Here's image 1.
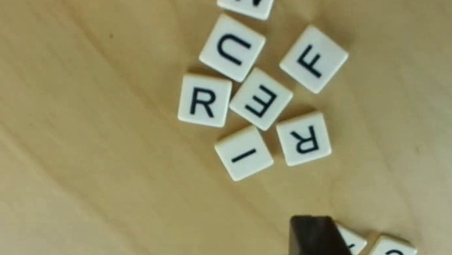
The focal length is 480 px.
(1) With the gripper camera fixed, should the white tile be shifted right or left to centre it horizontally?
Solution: Left.
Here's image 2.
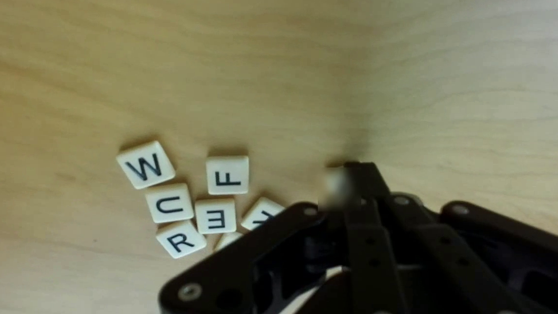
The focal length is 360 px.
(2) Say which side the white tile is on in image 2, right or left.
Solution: Left.
